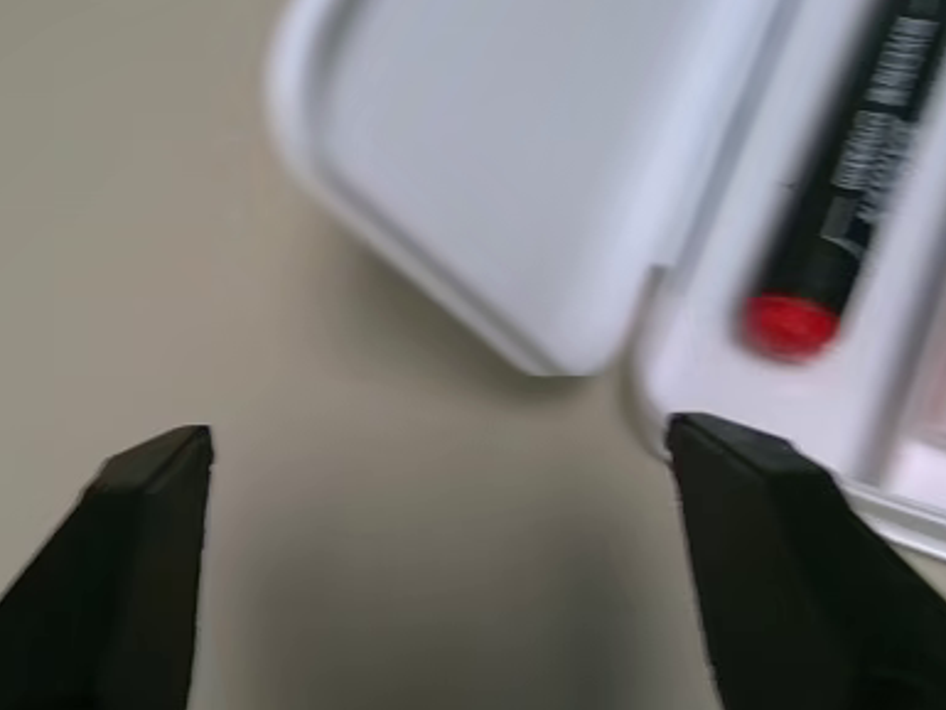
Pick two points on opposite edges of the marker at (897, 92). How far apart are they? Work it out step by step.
True size ≈ 1.5 cm
Edge pixels: (850, 72), (925, 104)
Apparent size = sqrt((925 - 850)^2 + (104 - 72)^2) = 82 px
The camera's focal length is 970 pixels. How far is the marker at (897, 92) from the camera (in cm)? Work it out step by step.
Depth = focal length * true size / apparent size = 970 * 1.5 / 82 = 17.7 cm
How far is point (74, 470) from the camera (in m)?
0.22
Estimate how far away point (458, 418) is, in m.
0.20
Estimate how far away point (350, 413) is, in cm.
20.4
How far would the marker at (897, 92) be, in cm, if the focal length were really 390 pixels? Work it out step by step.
Depth = focal length * true size / apparent size = 390 * 1.5 / 82 = 7.1 cm
